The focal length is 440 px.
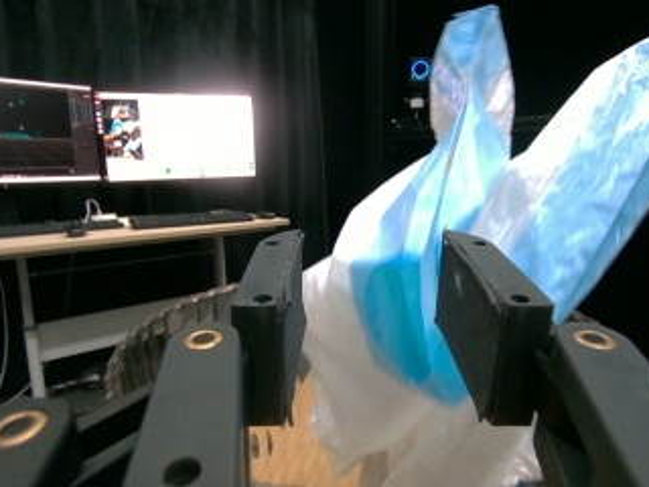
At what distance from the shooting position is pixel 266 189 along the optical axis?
2.266 metres

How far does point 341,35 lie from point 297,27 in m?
0.980

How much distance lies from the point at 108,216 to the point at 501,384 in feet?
5.886

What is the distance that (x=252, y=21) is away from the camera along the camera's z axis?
2154 millimetres

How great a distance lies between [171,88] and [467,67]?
1983 millimetres

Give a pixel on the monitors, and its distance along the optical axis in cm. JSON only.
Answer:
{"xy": [173, 136], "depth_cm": 172.7}

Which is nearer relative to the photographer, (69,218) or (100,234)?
(100,234)

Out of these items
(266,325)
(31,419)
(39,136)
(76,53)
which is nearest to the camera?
(31,419)

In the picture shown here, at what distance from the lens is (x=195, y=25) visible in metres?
1.994

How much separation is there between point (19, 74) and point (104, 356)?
1.195 metres

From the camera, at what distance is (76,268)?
171.1cm

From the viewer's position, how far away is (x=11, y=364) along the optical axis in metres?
1.642

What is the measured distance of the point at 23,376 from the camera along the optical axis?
166.3cm

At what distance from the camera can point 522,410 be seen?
0.078 meters

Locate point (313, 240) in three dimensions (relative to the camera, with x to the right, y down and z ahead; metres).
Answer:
(-0.061, -0.017, 2.453)

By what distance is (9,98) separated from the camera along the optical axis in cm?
144.1

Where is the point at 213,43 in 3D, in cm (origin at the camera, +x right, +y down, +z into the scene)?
(-51.5, -93.3, 205.0)

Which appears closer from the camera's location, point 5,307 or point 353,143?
point 353,143
